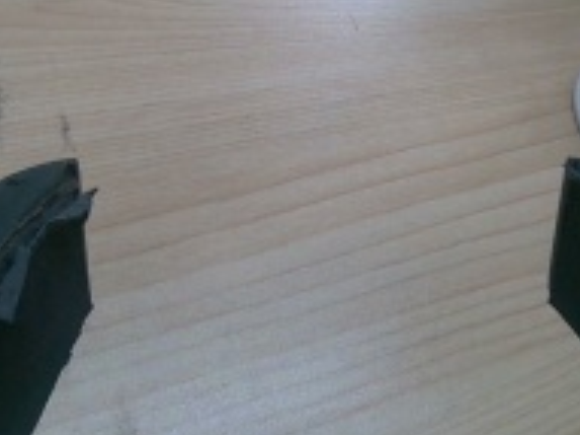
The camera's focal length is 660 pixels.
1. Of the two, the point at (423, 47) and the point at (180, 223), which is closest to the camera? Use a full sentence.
Weighing the point at (423, 47) against the point at (180, 223) for camera distance, the nearer is the point at (180, 223).
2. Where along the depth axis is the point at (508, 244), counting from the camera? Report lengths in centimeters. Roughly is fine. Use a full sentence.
The estimated depth of the point at (508, 244) from the camera is 22 centimeters.
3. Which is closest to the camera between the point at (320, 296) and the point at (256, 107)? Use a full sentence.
Comparing how far the point at (320, 296) and the point at (256, 107) are from the camera, the nearer is the point at (320, 296).
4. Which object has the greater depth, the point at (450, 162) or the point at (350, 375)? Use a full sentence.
As for the point at (450, 162) and the point at (350, 375), the farther away is the point at (450, 162).
